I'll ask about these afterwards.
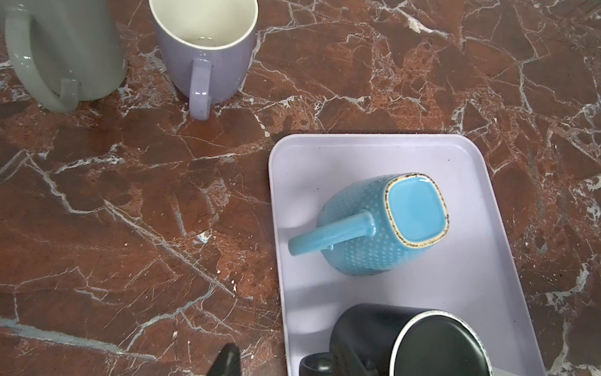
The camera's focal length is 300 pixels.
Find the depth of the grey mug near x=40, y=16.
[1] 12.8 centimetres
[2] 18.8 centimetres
2
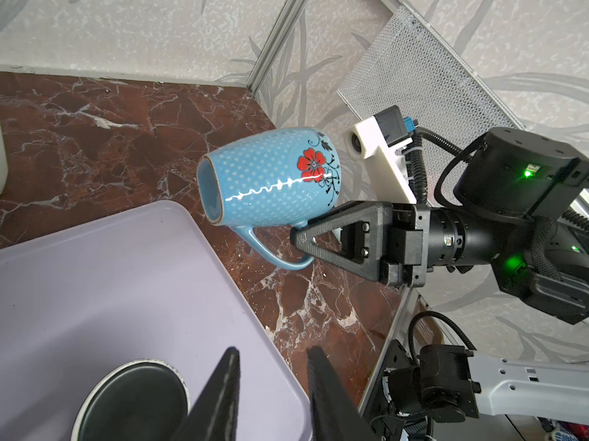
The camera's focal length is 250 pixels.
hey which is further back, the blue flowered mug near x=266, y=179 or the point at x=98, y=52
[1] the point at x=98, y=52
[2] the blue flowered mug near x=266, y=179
1
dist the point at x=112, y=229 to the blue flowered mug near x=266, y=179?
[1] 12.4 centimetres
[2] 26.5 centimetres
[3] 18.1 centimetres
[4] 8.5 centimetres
2
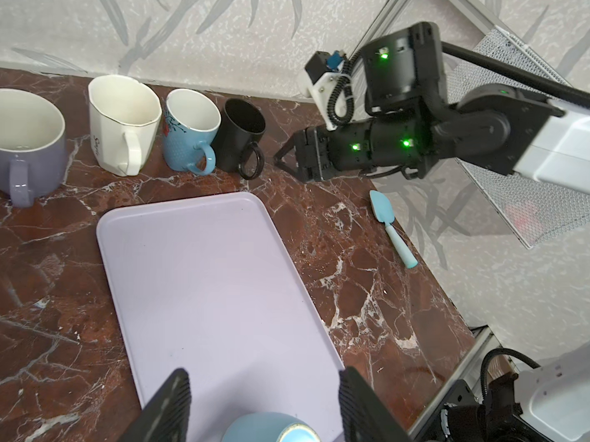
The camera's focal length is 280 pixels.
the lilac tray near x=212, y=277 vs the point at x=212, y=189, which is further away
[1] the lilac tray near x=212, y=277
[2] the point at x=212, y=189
2
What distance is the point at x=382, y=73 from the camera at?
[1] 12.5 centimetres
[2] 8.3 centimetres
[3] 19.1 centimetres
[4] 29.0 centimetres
4
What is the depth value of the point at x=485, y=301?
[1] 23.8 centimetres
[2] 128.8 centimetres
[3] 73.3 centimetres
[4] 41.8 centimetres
3
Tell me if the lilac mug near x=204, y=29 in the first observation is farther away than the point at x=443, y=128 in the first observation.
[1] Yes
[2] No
2
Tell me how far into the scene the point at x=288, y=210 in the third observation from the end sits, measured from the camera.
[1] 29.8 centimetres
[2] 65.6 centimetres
1
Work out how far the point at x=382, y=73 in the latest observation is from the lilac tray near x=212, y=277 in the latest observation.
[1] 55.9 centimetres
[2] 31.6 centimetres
2
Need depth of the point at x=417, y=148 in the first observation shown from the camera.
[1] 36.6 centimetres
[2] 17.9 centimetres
1
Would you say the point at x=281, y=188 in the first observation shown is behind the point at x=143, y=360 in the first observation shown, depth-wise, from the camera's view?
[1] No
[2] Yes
2
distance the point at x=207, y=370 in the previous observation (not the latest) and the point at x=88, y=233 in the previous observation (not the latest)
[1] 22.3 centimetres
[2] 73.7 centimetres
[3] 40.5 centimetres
1
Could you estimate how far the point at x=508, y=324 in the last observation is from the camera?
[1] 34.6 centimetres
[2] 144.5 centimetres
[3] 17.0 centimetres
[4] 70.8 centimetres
4
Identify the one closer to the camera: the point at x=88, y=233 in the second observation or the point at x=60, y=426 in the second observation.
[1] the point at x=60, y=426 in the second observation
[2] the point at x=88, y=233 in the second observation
1
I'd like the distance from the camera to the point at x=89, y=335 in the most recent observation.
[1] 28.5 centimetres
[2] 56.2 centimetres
1
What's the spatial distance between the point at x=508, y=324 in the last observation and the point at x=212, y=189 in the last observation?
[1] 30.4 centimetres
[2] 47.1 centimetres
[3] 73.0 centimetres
3
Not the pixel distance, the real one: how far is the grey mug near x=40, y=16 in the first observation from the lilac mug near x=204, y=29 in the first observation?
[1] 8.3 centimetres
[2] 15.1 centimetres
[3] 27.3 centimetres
2
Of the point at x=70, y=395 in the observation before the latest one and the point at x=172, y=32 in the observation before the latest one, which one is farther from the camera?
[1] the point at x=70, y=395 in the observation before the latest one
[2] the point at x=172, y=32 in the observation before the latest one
2
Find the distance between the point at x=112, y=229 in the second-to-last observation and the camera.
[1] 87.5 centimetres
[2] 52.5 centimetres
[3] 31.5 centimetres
3
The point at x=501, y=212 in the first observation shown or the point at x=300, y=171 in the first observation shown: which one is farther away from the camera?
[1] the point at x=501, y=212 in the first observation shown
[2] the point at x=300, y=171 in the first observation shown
1
